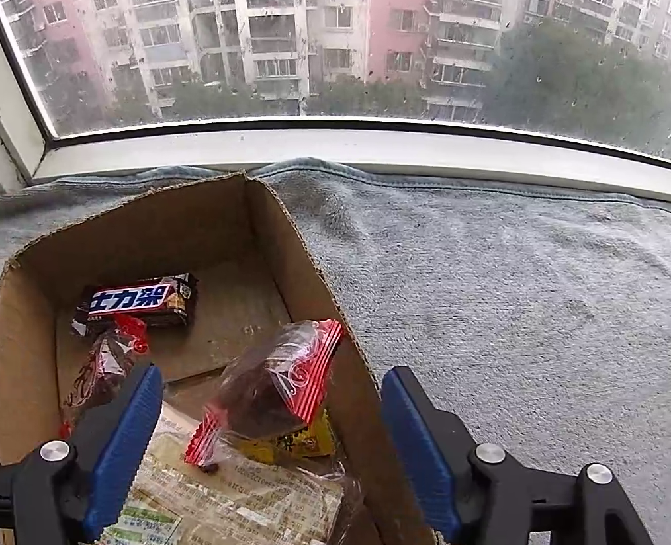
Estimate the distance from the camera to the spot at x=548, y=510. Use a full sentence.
The estimated depth of the spot at x=548, y=510 from the camera is 2.6 inches.
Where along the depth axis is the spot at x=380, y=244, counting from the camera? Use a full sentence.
From the viewpoint of this photo, the spot at x=380, y=244 is 11.1 inches away.
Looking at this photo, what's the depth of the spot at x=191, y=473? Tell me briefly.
The depth of the spot at x=191, y=473 is 5.9 inches.
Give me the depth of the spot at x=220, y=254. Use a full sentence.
The z-distance from the camera to the spot at x=220, y=254 is 10.2 inches.
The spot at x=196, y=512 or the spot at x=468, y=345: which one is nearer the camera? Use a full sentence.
Looking at the spot at x=196, y=512 and the spot at x=468, y=345, what sits nearer the lens is the spot at x=196, y=512.
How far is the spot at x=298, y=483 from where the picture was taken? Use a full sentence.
The distance between the lens and the spot at x=298, y=483 is 6.1 inches.
